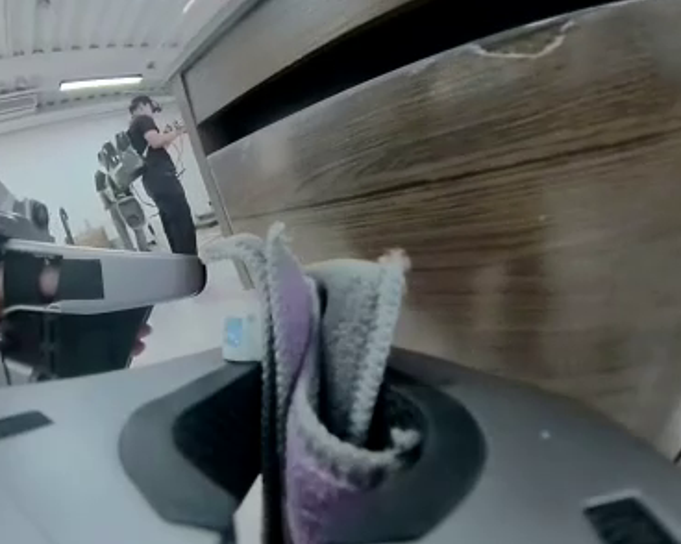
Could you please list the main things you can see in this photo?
I can see a folded purple and grey cloth, grey gripper parts, a brown wood-grain surface, a standing person in dark clothes and a ceiling light.
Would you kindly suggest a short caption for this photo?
Robot's-eye view beside a wooden panel
If I'm looking through this camera, how far away is the spot at 82,19? Report lengths in m.
1.354
How far is the point at 543,191 from the spot at 71,41? Report lengths in m.
4.155
Depth check: is the spot at 361,228 in front of the point at 543,191 from the camera's point of view? Return a boolean.
false
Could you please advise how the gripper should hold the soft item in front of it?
Pinch it firmly by its folds.
the spot at 417,241 further from lens than the spot at 71,41
Return a boolean.
false
